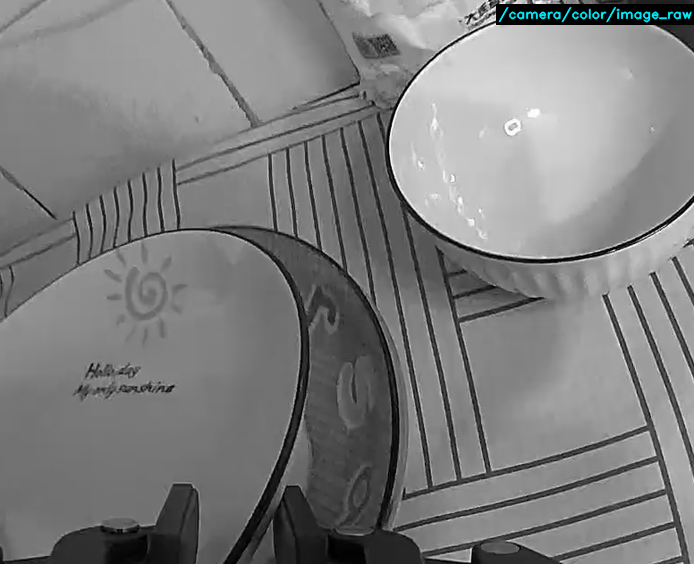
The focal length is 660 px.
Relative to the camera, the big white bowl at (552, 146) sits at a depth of 250 mm.
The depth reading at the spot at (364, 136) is 327 mm.
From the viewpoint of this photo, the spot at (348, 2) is 272 mm away.
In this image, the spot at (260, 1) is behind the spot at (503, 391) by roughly 99 mm.
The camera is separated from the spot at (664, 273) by 222 mm.
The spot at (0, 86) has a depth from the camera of 328 mm.
